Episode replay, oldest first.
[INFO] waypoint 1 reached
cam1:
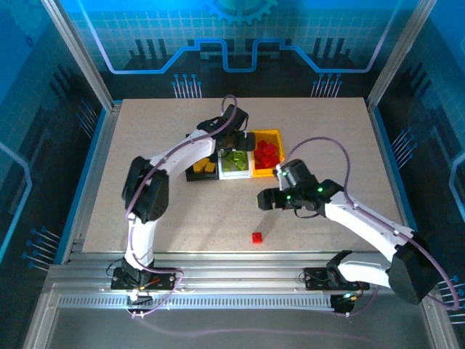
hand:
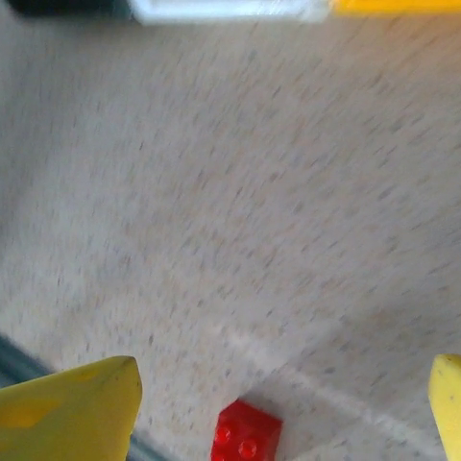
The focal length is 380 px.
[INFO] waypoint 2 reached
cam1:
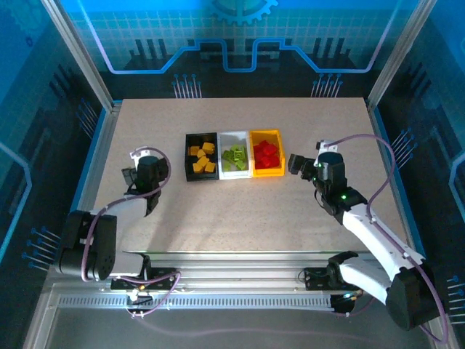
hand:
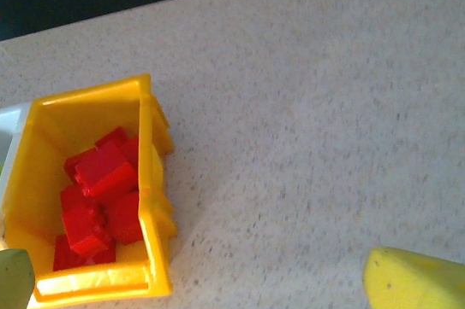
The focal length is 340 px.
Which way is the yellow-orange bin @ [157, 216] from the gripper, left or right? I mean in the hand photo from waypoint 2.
Left.
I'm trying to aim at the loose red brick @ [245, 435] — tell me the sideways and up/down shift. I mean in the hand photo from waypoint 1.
0.019 m left and 0.114 m down to line up with the loose red brick @ [245, 435].
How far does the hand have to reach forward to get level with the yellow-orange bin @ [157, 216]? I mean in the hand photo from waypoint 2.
Around 0.123 m forward.
